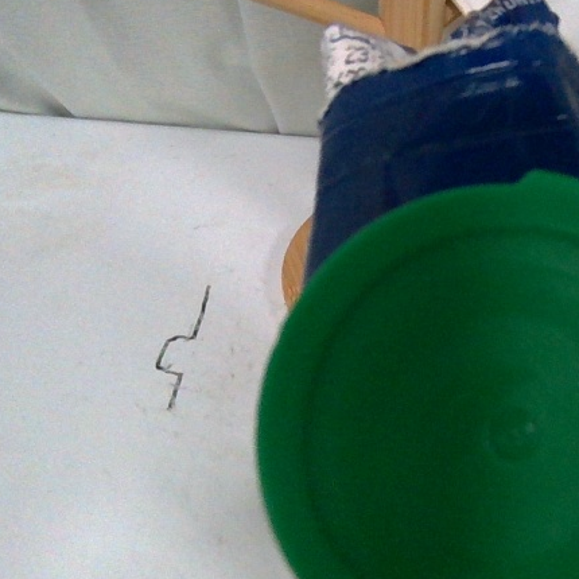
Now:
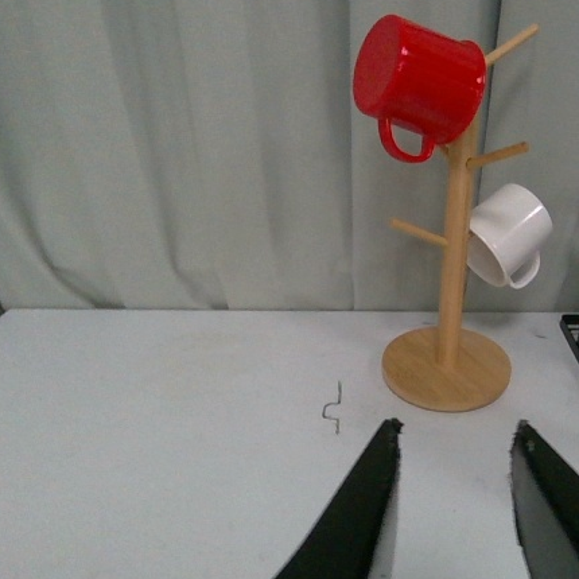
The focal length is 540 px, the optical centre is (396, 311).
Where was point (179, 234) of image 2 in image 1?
out of view
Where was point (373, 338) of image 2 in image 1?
[293, 197]
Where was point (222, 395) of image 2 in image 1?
[1, 300]
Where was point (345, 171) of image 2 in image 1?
out of view
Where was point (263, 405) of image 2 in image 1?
[62, 330]
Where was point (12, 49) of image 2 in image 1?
out of view
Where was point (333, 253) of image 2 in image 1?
[208, 26]
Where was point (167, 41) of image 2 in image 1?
out of view
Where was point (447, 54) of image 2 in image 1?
out of view
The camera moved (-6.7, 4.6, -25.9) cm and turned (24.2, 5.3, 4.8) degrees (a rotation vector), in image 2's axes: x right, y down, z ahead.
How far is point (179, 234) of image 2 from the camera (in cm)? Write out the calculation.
In image 1: out of view, so can't triangulate
Depth ≈ 55.1 cm
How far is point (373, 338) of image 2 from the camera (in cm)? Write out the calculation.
In image 1: (293, 197)
Lens distortion: small
Without the rotation = (293, 197) rotated by (-24.2, -5.3, -4.8) degrees = (239, 440)
Disparity in x = 239 - 373 = -134 px
Pixels from centre = 239 - 396 = -157 px
Depth = (focal length × move right - pixels from centre × move ahead) / disparity = (540 × (-6.7) - (-157) × (-25.9)) / (-134) = (-3618 - 4066.3) / (-134) = -7684.3 / (-134) = 57.3 cm
